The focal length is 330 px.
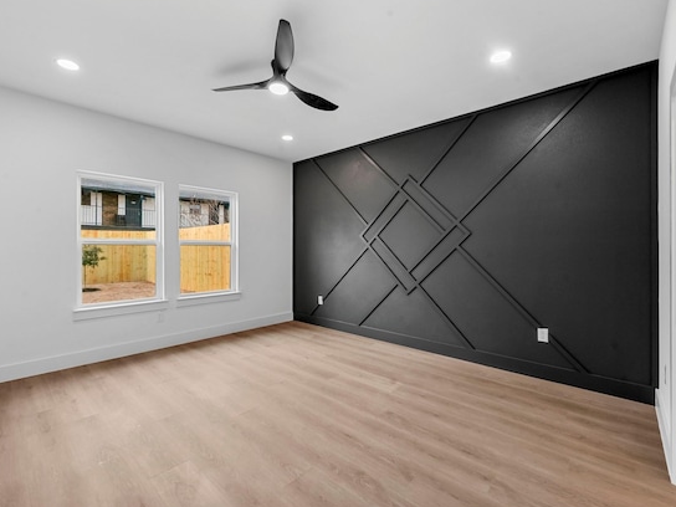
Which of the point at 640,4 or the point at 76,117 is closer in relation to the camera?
the point at 640,4

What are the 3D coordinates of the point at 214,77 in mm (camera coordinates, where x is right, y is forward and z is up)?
(-1090, 2844, 1540)

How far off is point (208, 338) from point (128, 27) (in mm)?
3537

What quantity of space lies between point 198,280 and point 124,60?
9.11 ft

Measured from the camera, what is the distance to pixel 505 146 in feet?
11.5

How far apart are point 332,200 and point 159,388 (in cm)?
335

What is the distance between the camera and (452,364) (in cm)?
362

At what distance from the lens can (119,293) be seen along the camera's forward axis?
12.4 ft

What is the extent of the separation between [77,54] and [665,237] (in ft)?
14.4

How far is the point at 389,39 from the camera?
240 centimetres

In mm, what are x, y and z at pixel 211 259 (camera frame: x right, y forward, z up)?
(-1845, 4732, -83)

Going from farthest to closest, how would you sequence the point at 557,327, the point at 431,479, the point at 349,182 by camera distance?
the point at 349,182
the point at 557,327
the point at 431,479

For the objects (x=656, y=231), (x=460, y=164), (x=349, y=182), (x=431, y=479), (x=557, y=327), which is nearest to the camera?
(x=431, y=479)

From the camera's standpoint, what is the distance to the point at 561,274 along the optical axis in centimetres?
319

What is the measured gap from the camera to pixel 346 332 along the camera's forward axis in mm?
4894

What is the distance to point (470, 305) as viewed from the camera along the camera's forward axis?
3.71 m

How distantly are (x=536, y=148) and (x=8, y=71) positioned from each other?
15.6ft

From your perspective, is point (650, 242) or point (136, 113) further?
point (136, 113)

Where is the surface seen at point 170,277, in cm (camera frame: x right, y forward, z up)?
(-214, 411, -31)

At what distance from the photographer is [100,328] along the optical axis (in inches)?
138

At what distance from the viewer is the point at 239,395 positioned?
9.00 feet

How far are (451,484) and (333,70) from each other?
3003mm

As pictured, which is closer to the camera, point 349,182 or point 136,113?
point 136,113
